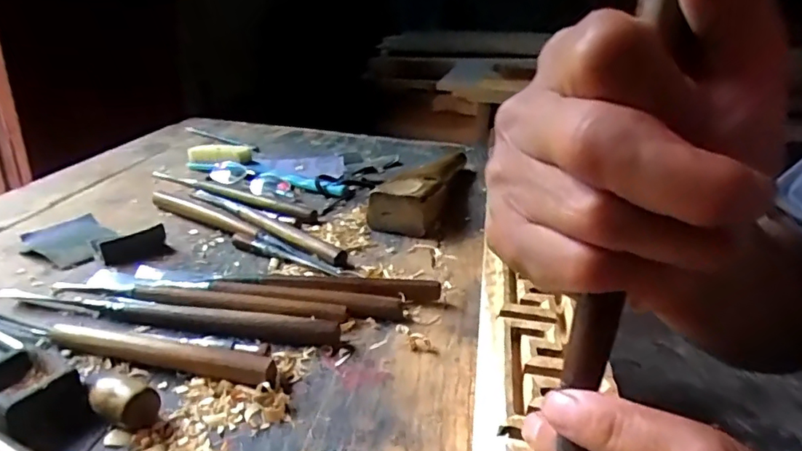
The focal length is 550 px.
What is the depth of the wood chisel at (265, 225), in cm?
58.2
